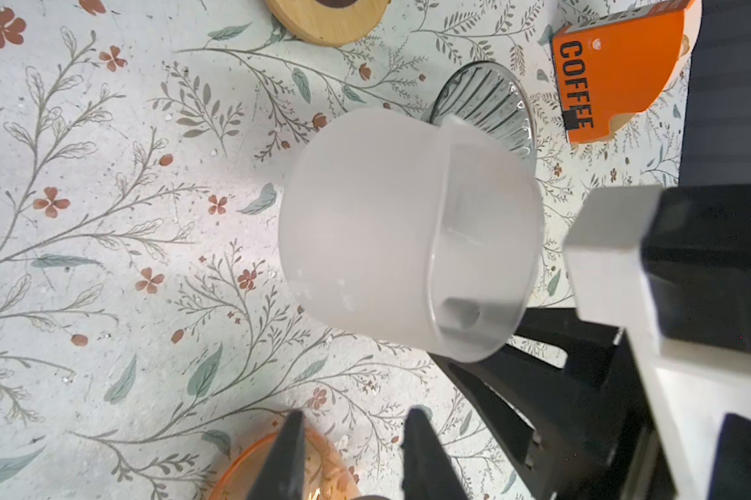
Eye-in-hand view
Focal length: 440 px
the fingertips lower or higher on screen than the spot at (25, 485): higher
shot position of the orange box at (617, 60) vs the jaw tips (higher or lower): higher
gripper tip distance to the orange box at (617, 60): 442 mm
